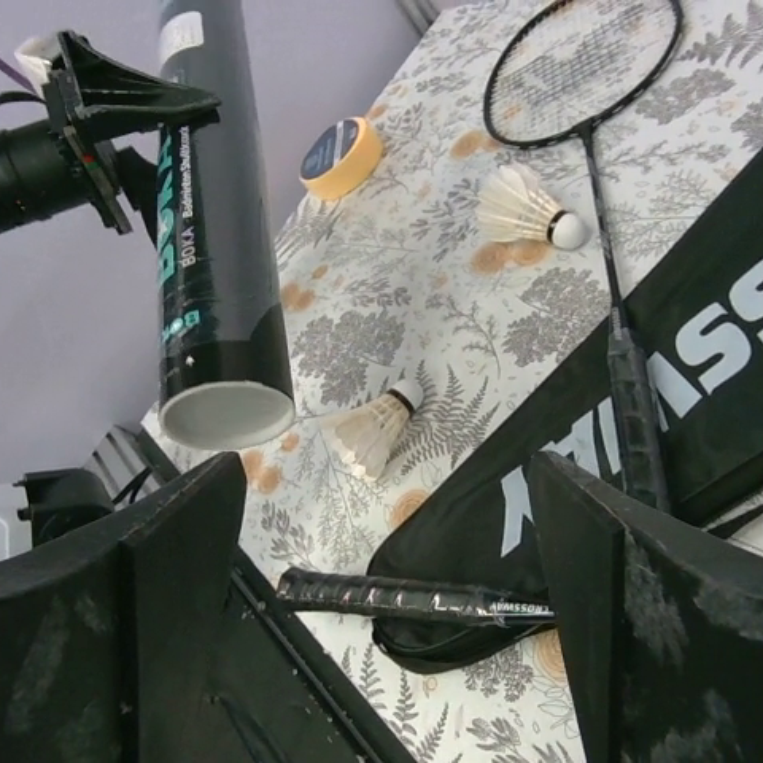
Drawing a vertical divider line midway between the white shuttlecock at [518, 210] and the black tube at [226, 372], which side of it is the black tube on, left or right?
left
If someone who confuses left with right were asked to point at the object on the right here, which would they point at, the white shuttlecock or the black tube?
the black tube
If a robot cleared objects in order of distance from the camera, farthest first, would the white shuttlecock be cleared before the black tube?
yes
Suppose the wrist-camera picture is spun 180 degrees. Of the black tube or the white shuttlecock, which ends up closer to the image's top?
the black tube
